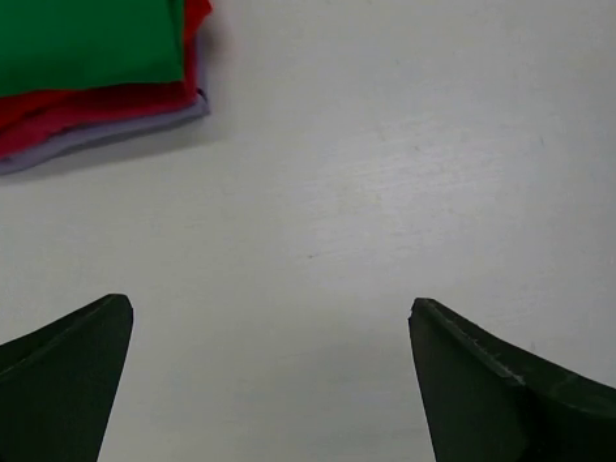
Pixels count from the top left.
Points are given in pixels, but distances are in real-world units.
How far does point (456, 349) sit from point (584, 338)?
297 mm.

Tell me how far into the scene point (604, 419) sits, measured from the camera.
62 mm.

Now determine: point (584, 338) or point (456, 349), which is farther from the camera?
Point (584, 338).

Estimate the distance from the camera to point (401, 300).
382 mm.

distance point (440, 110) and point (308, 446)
275 mm.

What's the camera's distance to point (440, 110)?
402 mm.

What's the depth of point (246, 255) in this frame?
410 mm.

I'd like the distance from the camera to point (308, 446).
376 mm.

